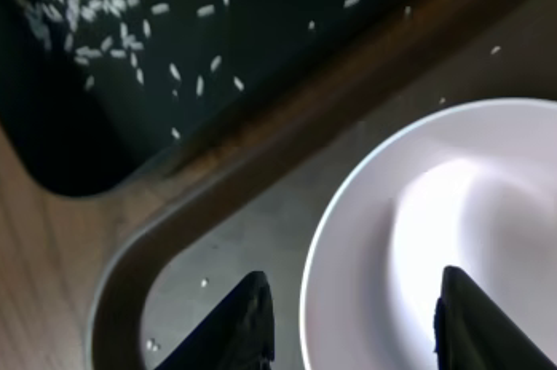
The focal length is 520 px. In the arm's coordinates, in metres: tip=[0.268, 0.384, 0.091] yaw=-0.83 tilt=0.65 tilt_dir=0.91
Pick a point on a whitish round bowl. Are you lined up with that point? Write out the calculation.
Whitish round bowl: at (517, 190)
Where the gripper would land, going straight down: (376, 276)
Error right in the picture ≈ 0.049 m
Error up in the picture ≈ 0.030 m
Picture right, in the arm's axes = (cos(yaw), sin(yaw)) = (cos(-0.83), sin(-0.83)) = (0.675, -0.738)
Picture up, in the arm's axes = (-sin(yaw), cos(yaw)) = (0.738, 0.675)
Move = error right × picture right + error up × picture up = 0.049 × (0.675, -0.738) + 0.030 × (0.738, 0.675) = (0.055, -0.016) m
Goal = tip + move = (0.268, 0.384) + (0.055, -0.016) = (0.323, 0.368) m
Length of the move = √(0.055² + (-0.016)²) = 0.057 m
Lined up (within 0.02 m)? 0.057 ≥ 0.02, so no
